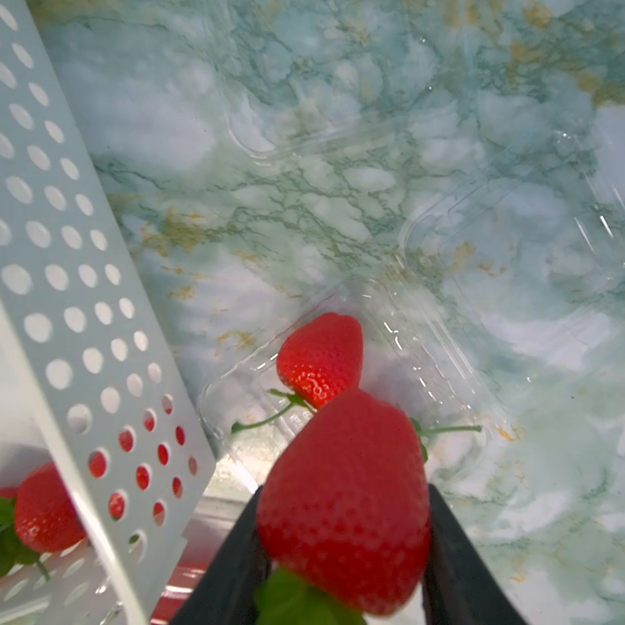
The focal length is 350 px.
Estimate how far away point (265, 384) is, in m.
0.18
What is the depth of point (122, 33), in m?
0.17
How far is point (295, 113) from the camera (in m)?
0.17
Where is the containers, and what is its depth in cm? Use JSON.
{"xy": [426, 347], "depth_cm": 18.2}
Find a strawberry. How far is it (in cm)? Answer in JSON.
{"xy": [342, 475], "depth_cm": 7.3}
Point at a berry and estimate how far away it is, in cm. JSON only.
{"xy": [321, 358], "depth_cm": 14.4}
